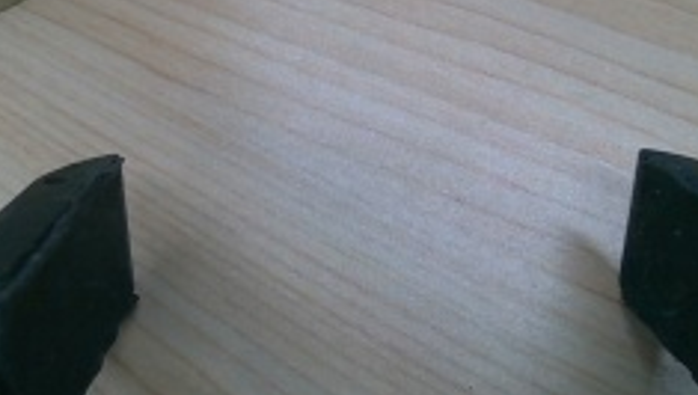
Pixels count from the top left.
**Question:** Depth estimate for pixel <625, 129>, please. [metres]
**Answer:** 0.119 metres

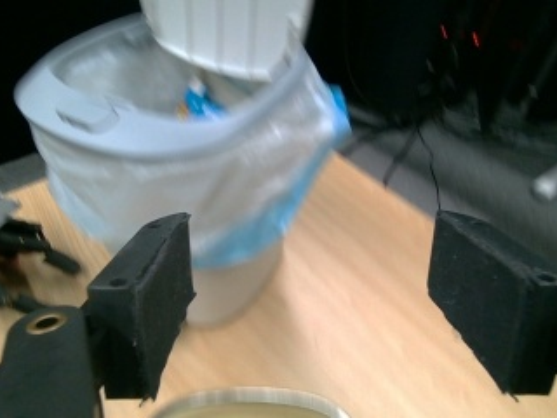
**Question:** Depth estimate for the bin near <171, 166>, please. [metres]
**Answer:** 0.221 metres

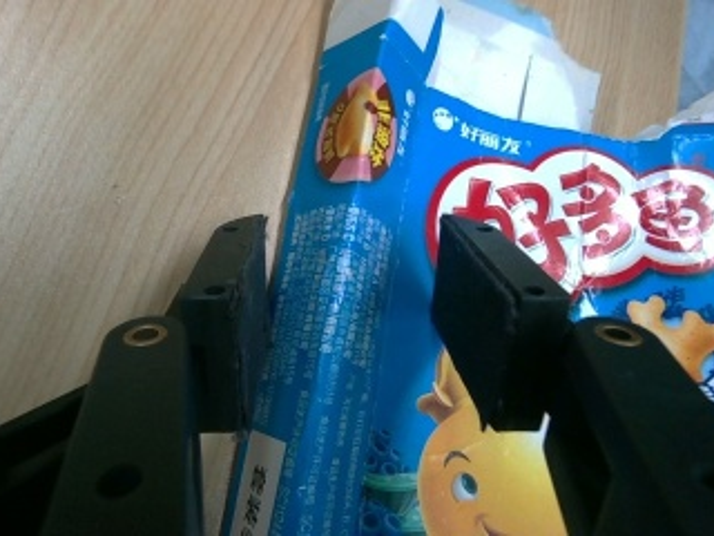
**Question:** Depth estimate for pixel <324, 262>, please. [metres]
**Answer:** 0.099 metres

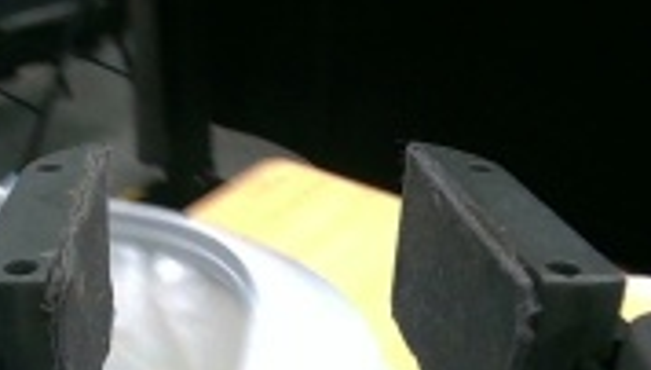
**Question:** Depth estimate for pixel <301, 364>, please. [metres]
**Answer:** 0.195 metres

